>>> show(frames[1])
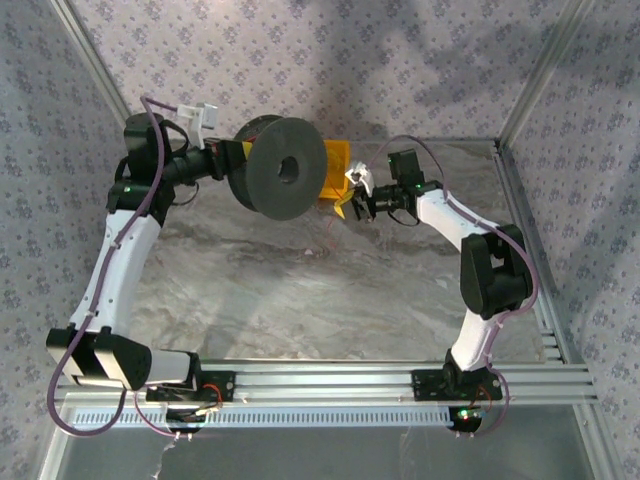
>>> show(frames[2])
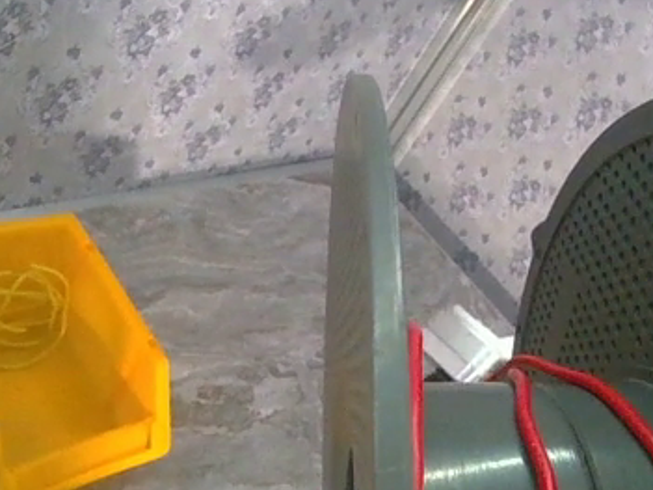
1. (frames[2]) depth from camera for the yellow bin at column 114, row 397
526 millimetres
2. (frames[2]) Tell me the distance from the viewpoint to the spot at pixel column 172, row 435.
545 millimetres
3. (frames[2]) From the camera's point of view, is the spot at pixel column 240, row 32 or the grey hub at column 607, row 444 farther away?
the spot at pixel column 240, row 32
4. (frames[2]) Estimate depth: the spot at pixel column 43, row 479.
437 millimetres
